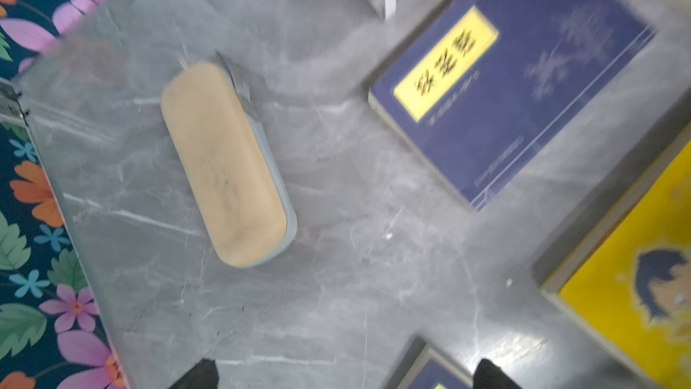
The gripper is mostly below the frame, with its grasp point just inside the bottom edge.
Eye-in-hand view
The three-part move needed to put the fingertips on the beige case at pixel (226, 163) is 97 mm to the left, 33 mm up and 157 mm forward.
